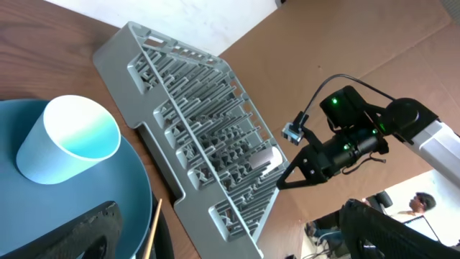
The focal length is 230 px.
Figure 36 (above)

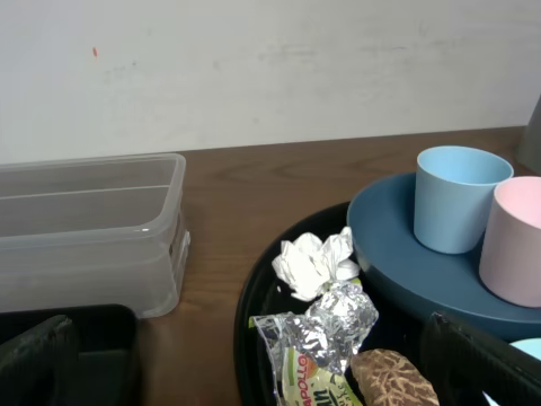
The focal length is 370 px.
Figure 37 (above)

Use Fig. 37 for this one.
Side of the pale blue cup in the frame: right.
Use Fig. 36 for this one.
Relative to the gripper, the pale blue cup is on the left.
